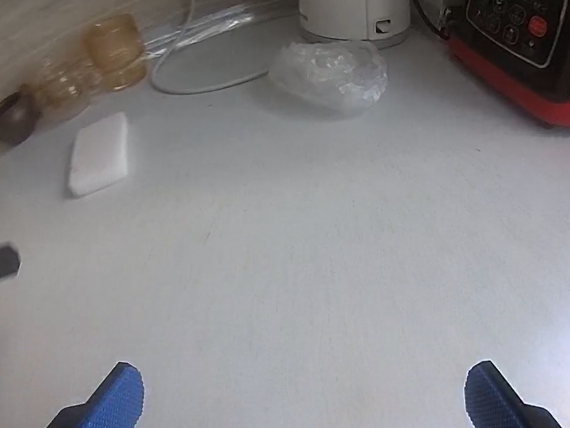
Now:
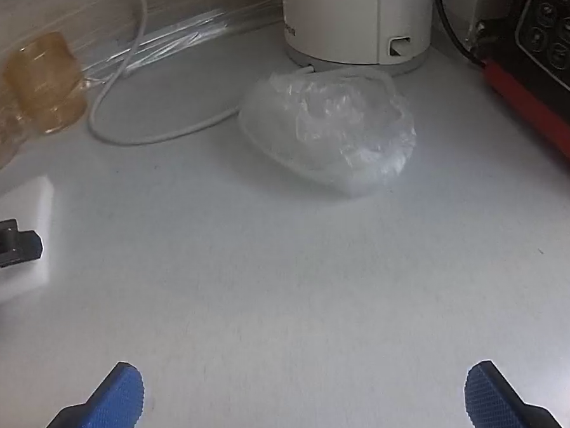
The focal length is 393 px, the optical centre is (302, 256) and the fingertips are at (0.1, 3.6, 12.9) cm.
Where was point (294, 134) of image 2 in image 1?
[306, 79]
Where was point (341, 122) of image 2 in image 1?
[338, 71]
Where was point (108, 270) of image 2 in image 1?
[174, 165]
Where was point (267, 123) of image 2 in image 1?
[288, 74]
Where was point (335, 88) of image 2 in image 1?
[335, 51]
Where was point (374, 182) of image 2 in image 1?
[360, 106]
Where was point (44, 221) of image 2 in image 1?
[124, 139]
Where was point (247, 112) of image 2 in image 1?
[274, 70]
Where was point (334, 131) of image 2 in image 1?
[334, 76]
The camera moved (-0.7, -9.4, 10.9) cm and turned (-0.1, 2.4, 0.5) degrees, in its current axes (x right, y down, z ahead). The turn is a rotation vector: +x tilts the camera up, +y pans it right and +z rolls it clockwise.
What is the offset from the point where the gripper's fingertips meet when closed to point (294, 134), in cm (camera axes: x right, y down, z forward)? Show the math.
In image 1: (306, 79)
Lens distortion: too large to triangulate
Depth: about 24.0 cm
Right of the camera: about -0.5 cm
Down from the camera: about -7.7 cm
Offset = (right, down, depth) - fingertips = (-0.5, -7.7, 24.0) - (0.1, 3.6, 12.9) = (-0.6, -11.3, 11.1) cm
Between the fingers? no
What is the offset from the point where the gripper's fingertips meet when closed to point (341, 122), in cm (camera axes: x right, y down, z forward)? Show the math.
In image 1: (338, 71)
Lens distortion: too large to triangulate
Depth: about 23.8 cm
Right of the camera: about 2.4 cm
Down from the camera: about -8.5 cm
Offset = (right, down, depth) - fingertips = (2.4, -8.5, 23.8) - (0.1, 3.6, 12.9) = (2.3, -12.1, 10.9) cm
Between the fingers? no
